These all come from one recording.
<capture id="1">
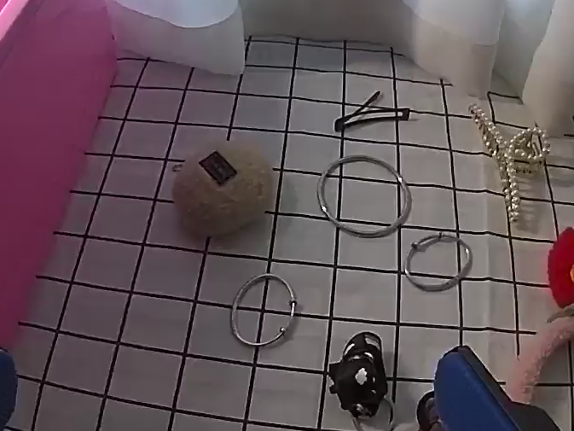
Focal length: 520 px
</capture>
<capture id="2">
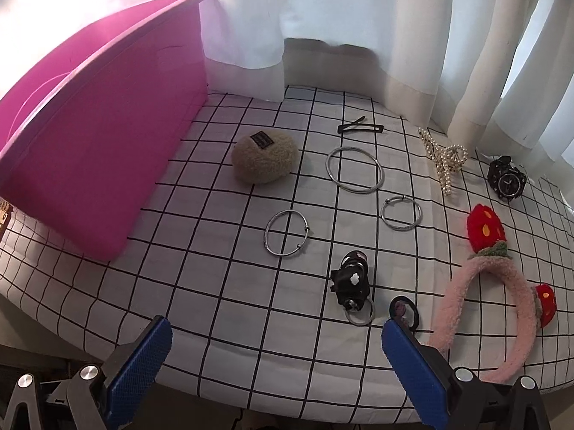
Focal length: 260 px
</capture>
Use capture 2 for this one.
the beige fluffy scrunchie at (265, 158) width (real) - 0.073 m
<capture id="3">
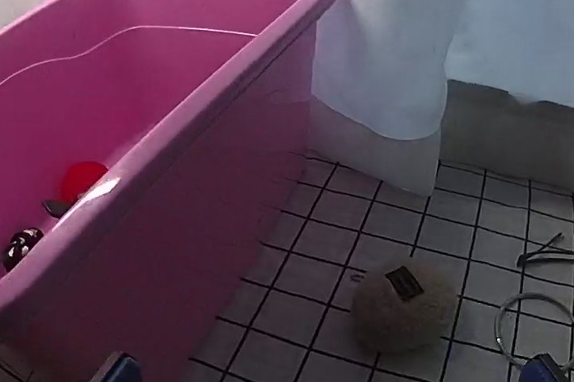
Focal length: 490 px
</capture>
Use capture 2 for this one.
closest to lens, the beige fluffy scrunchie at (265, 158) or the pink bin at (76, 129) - the pink bin
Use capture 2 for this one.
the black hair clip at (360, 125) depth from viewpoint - 0.334 m
